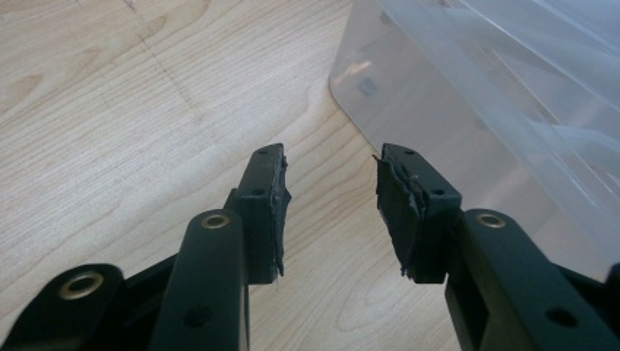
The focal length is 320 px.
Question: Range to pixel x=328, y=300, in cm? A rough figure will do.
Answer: Somewhere near 18 cm.

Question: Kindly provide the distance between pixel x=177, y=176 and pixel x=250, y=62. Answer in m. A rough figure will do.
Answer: Estimated: 0.09 m.

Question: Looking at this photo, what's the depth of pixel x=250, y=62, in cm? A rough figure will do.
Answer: About 21 cm from the camera.

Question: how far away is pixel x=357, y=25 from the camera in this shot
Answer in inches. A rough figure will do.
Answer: 6 in.

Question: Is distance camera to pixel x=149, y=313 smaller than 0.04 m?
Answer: No

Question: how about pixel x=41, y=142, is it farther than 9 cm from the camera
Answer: Yes

